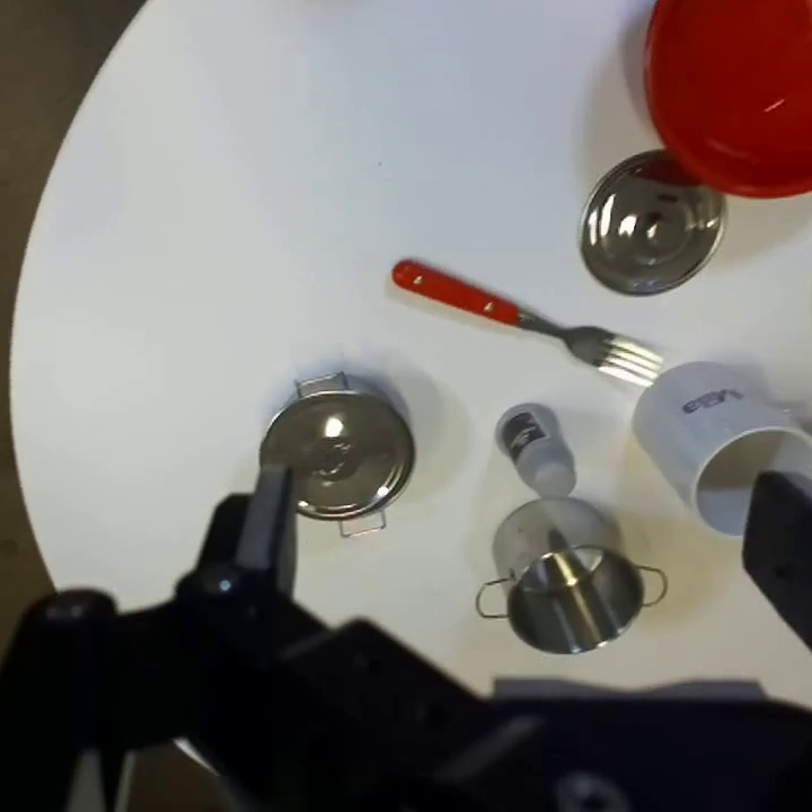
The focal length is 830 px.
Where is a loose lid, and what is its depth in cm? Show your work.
Location: (651, 224)
Opposite edges: (594, 188), (700, 269)
Apparent size = sqrt((700 - 594)^2 + (269 - 188)^2) = 133 px
Physical size ≈ 9.0 cm
Distance from the camera = focal length * physical size / apparent size = 830 * 9.0 / 133 = 56.2 cm
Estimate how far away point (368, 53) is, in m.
0.479
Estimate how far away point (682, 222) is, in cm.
52.4
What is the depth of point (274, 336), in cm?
55.1
